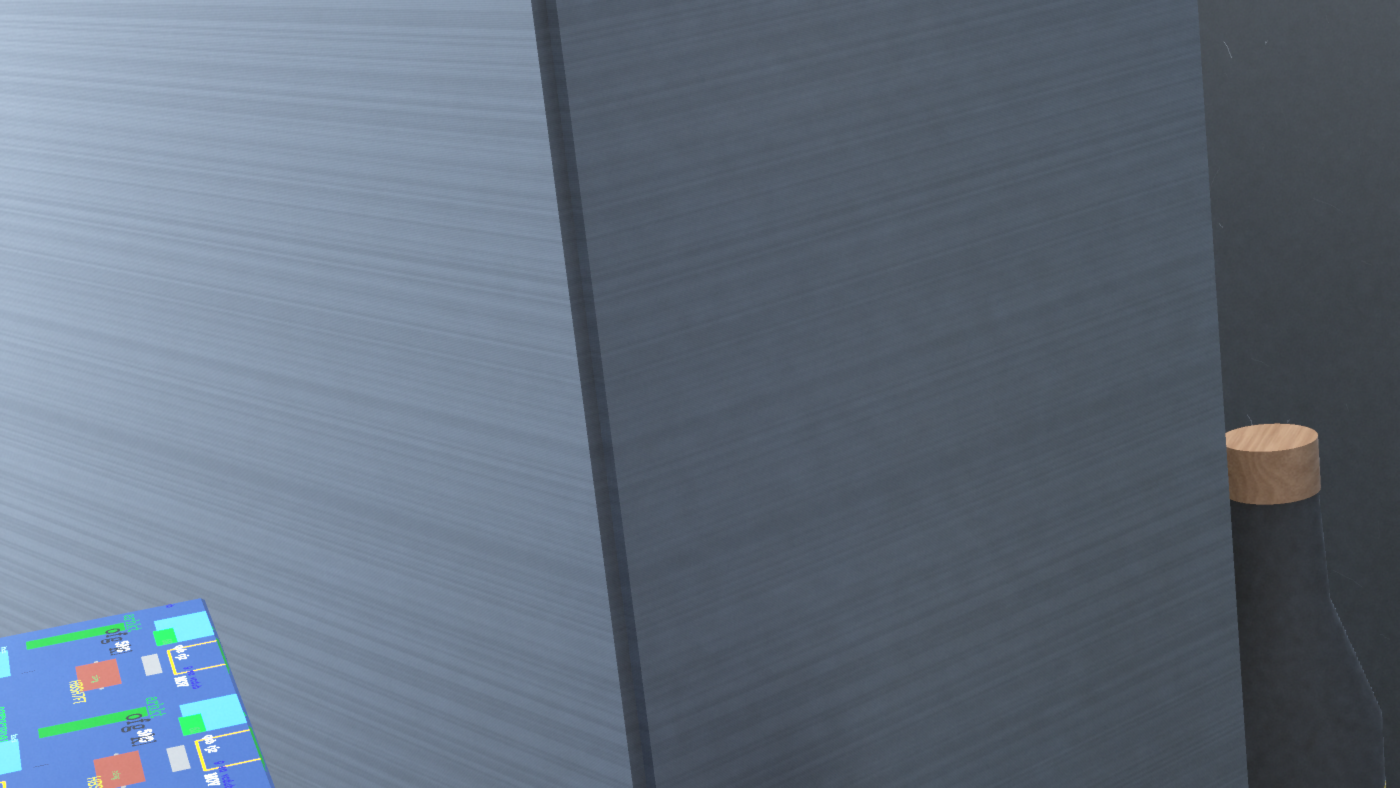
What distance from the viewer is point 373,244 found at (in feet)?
1.86

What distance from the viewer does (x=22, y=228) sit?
709mm

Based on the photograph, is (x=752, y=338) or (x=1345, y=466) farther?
(x=1345, y=466)

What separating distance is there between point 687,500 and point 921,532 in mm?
70

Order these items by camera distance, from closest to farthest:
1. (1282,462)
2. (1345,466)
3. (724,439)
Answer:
1. (724,439)
2. (1282,462)
3. (1345,466)

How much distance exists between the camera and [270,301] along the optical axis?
0.61 metres

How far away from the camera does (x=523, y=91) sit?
1.668ft

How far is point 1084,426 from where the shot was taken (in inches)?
24.05

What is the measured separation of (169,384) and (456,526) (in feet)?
0.42

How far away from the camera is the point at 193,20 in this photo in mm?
605

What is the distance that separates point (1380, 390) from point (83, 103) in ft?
2.24

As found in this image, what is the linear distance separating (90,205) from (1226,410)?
69.1cm

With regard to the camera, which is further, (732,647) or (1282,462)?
(1282,462)

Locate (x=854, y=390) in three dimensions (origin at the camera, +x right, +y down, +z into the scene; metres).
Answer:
(0.034, -0.001, 0.562)

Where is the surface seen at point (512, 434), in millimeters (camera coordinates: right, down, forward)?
(-39, 9, 542)

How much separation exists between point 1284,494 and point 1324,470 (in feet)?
1.36

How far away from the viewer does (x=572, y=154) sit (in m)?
0.51

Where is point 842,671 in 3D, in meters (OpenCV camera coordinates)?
(0.031, 0.061, 0.570)

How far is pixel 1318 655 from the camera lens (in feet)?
2.63

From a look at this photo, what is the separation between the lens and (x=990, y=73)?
0.58 meters

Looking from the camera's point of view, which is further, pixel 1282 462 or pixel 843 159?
pixel 1282 462

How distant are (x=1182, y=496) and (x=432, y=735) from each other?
0.632 ft

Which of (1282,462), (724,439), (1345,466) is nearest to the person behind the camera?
(724,439)
